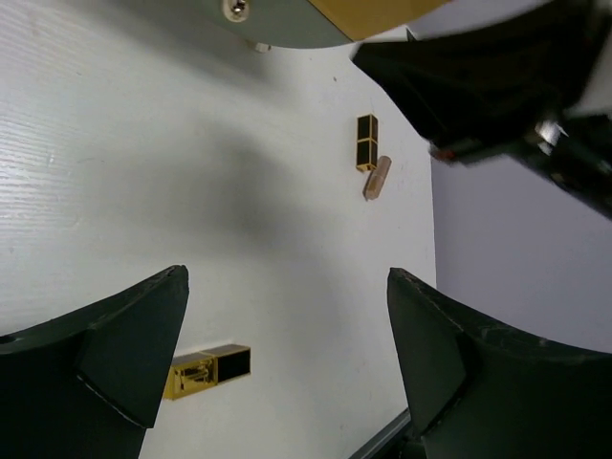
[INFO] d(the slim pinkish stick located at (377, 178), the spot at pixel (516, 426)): 492 mm.
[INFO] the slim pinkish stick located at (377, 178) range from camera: 536 mm.
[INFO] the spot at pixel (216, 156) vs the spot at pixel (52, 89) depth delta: 99 mm.
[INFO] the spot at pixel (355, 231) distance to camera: 503 mm.
